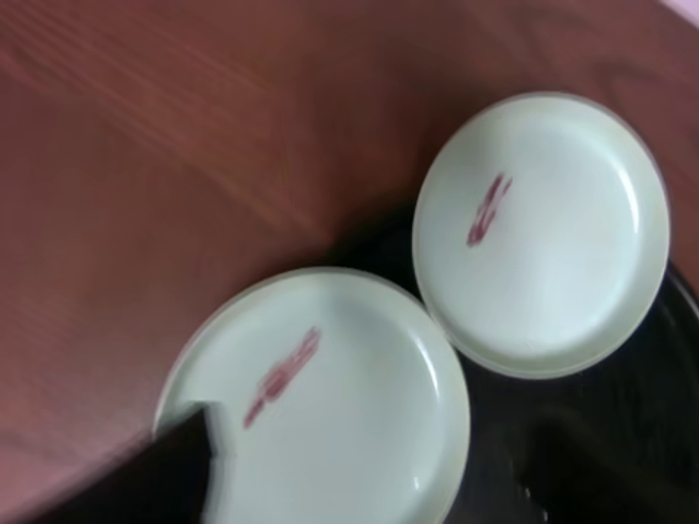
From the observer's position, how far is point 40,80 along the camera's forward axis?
30.8 centimetres

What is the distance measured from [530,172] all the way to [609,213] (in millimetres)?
66

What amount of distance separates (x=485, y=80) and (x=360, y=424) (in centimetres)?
26.7

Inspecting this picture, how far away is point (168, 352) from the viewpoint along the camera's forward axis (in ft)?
0.973

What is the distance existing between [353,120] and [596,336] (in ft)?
0.751

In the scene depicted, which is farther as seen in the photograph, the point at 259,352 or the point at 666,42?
the point at 666,42

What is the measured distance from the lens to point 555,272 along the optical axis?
12.80 inches

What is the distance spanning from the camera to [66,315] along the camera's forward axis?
0.954ft

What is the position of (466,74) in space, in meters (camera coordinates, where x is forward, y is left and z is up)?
(0.356, -0.090, 0.143)

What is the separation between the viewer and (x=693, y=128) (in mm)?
383

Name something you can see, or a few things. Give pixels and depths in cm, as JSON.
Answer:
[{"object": "round tray", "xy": [664, 422], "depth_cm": 33.5}]

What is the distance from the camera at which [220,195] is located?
12.39 inches

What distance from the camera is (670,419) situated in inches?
13.23

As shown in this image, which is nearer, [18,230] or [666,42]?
[18,230]

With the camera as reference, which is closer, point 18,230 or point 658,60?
point 18,230

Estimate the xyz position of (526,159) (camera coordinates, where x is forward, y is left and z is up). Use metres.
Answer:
(0.316, -0.121, 0.070)

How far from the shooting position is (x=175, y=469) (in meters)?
0.073

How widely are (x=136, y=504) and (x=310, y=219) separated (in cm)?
26.6
